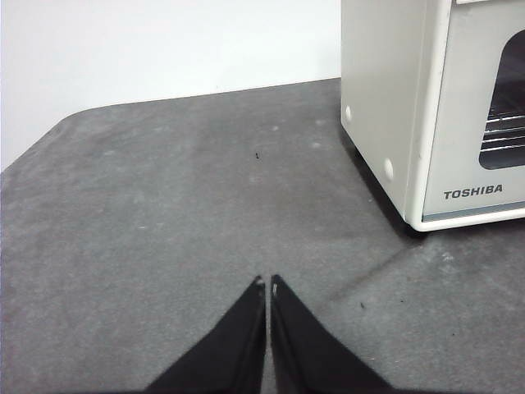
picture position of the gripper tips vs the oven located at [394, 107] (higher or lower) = lower
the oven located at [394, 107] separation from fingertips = 18.9cm
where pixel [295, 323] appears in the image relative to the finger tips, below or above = below
